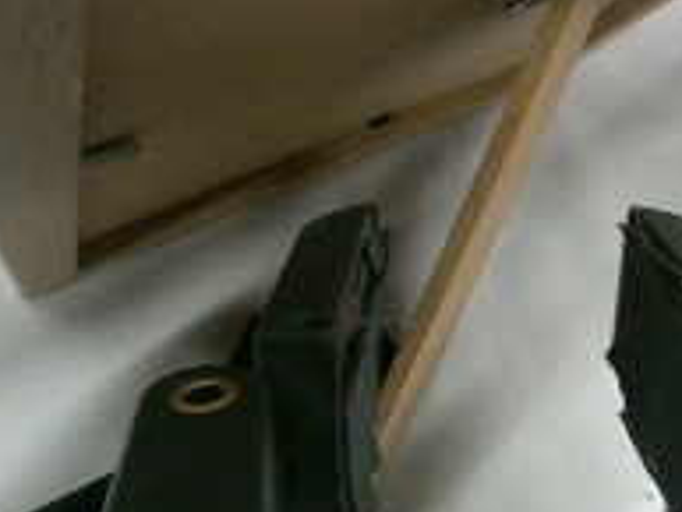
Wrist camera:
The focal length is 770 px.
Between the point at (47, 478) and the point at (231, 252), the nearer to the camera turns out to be the point at (47, 478).
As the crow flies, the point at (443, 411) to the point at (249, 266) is 4.5 cm.
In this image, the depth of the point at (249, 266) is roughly 14.7 cm.
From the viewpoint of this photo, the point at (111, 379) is 13.4 cm away.
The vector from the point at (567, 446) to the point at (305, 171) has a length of 7.2 cm.
